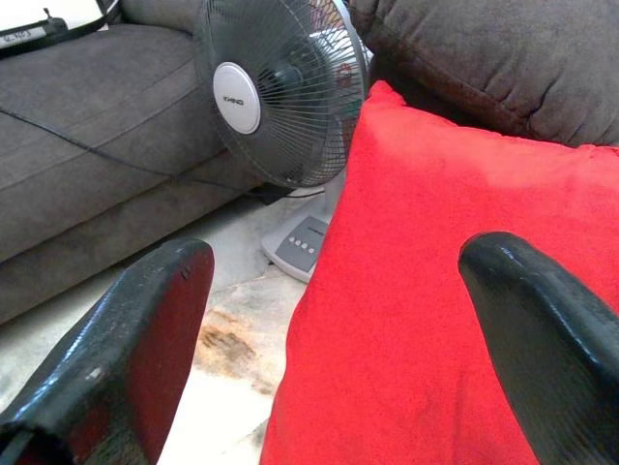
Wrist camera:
the point at [266, 236] depth from viewpoint: 90 cm
the point at [103, 335] depth value: 6 cm
Euclidean distance the point at [244, 68] to the point at [103, 335]: 54 cm
the point at [379, 322]-to-point at [23, 244] depth gap: 35 cm
